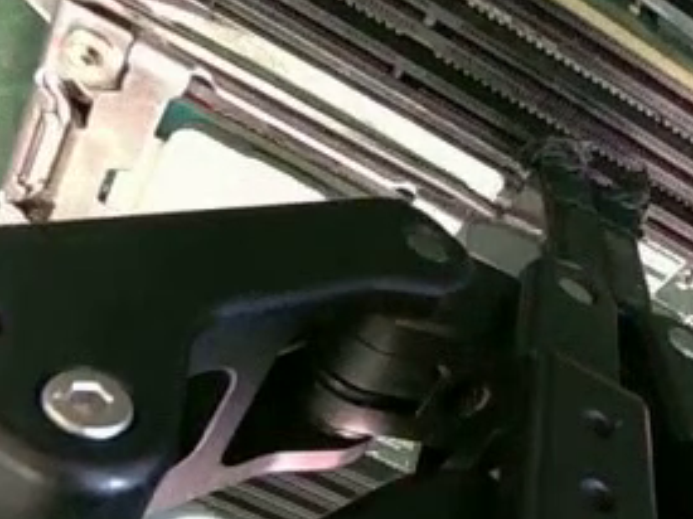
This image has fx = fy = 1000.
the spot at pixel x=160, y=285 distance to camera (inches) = 3.5
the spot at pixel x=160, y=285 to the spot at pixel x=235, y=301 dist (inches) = 0.3
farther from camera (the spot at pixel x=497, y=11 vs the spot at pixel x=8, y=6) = spot at pixel x=8, y=6
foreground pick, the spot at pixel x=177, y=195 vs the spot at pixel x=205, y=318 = spot at pixel x=205, y=318
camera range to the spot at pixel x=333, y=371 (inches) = 4.3
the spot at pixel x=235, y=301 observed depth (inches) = 3.6
